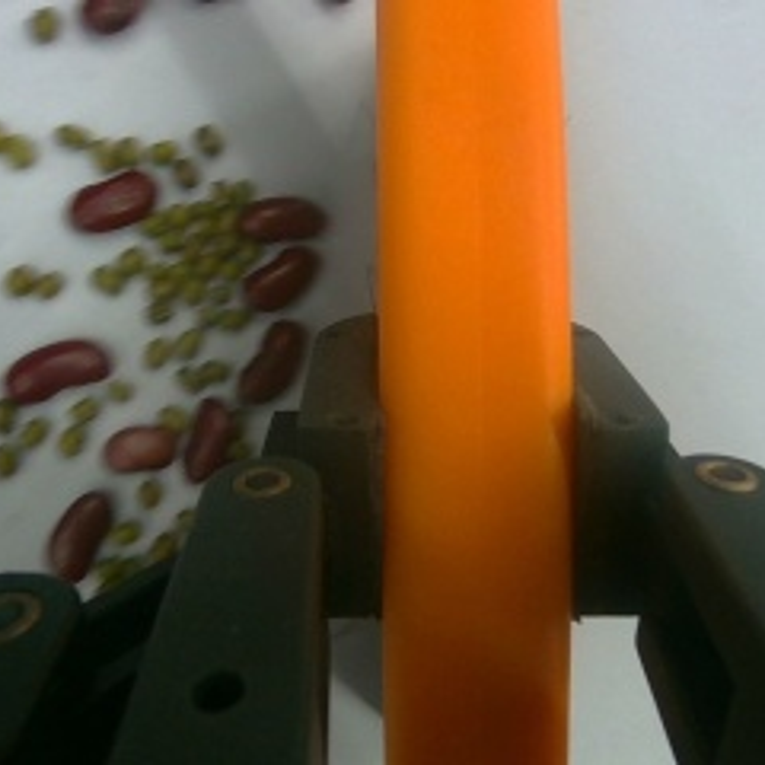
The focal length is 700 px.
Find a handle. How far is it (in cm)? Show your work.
Location: (476, 192)
Endpoints: (381, 384), (573, 380)
Size in pixels = √((573 − 381)² + (384 − 380)²) = 192 px
Actual size ≈ 1.9 cm
Distance = focal length × actual size ÷ size in pixels = 700 × 1.9 ÷ 192 = 6.9 cm
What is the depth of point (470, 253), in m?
0.067
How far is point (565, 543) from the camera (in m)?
0.068
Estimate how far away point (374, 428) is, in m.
0.066
